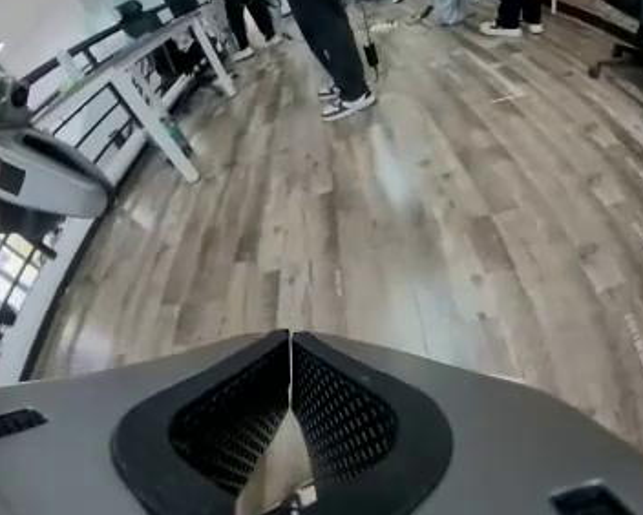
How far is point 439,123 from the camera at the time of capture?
1061 millimetres

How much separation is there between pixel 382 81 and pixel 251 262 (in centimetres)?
125.3

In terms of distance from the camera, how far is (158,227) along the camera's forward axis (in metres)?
1.225

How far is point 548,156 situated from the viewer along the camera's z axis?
82.1 centimetres

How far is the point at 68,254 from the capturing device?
1.210m

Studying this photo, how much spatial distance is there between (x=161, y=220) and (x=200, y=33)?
141.8 centimetres

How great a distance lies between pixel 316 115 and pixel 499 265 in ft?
3.713

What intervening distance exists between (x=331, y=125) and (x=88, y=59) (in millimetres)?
1960

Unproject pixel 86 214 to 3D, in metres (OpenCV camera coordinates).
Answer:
(-0.154, -0.021, 0.144)

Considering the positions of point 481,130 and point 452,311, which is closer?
point 452,311

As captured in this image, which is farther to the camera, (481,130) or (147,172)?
(147,172)

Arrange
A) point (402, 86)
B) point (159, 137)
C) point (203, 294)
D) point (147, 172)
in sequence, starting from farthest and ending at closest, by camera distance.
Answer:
point (147, 172) → point (402, 86) → point (159, 137) → point (203, 294)

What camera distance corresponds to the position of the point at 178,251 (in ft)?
3.588

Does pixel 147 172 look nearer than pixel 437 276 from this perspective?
No

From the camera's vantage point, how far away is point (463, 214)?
0.826m

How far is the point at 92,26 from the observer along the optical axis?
2.871 m

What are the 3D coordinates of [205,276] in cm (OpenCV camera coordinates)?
(-42.2, 8.1, 97.7)

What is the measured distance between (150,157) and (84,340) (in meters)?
1.363

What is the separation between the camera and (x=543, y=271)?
66.7 cm

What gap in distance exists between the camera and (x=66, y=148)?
0.479 ft

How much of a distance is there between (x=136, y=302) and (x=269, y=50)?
2734 mm

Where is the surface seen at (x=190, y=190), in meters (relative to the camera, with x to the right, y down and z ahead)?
(-0.678, -0.329, 1.307)

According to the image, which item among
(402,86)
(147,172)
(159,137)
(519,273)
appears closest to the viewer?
(519,273)
